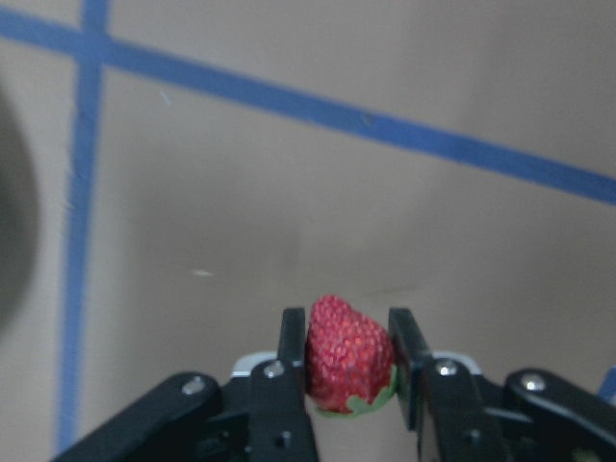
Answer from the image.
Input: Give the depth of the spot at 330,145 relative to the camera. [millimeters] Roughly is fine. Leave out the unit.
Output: 163
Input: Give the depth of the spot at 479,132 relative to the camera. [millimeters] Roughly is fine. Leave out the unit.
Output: 162
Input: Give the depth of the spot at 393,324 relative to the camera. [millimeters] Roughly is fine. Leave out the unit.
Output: 148
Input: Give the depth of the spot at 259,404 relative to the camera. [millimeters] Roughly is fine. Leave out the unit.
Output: 97
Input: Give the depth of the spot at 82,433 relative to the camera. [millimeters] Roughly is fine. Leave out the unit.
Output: 206
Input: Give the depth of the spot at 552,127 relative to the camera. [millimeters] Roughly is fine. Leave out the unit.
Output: 161
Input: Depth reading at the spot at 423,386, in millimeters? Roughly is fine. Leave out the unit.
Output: 111
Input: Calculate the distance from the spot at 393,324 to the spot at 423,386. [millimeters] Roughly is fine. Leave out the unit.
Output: 37
